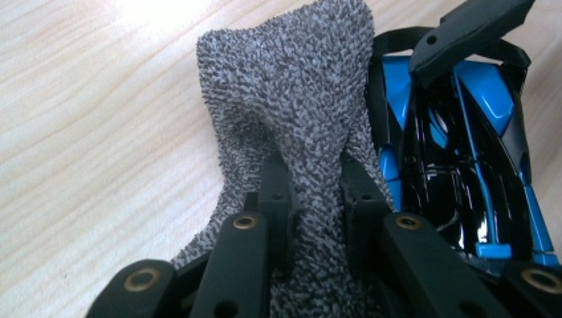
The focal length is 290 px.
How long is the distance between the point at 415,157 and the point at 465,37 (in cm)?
4.2

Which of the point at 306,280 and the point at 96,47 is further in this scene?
the point at 96,47

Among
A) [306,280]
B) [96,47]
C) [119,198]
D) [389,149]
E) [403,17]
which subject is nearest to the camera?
[306,280]

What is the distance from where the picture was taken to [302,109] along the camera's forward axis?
0.261 feet

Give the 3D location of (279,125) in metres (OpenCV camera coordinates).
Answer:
(-0.001, -0.010, 0.080)

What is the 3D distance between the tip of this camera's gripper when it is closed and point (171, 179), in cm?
5.8

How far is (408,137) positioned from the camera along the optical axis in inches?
4.27

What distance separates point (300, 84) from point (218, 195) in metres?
0.064

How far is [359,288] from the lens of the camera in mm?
75

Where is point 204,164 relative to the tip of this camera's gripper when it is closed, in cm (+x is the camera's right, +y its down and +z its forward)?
(-4.3, -0.5, 1.4)

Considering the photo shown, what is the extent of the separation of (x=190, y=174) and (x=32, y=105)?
0.263 feet

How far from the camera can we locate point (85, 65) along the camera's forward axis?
0.455 ft

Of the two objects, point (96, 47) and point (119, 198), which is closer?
point (119, 198)

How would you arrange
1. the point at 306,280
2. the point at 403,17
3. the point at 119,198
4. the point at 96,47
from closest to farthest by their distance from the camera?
the point at 306,280 < the point at 119,198 < the point at 96,47 < the point at 403,17

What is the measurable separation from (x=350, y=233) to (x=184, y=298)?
41 millimetres

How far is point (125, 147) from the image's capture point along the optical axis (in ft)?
0.416

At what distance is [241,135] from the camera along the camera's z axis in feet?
0.308

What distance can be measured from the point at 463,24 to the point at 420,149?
0.142 ft

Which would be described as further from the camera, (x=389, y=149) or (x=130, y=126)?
(x=130, y=126)

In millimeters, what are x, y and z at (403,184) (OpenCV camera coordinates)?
(42, 9, 98)

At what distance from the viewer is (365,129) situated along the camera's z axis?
0.099 metres

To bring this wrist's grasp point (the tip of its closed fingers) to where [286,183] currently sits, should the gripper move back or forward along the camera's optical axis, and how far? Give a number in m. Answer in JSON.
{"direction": "back", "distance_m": 0.036}

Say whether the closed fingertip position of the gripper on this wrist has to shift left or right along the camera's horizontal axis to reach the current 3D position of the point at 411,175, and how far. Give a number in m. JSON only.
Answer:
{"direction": "right", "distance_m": 0.037}

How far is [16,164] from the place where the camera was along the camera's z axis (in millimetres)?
121

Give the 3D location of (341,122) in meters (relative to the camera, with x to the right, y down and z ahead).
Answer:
(0.017, -0.011, 0.084)

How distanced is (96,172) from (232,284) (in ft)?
0.333

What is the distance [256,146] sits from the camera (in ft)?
0.312
